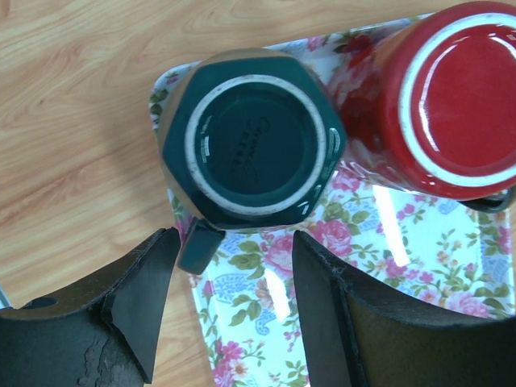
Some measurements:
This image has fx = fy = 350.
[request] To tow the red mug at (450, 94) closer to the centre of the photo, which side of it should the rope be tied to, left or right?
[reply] left
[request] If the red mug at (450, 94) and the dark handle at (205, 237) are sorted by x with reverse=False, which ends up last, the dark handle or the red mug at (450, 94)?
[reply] the red mug
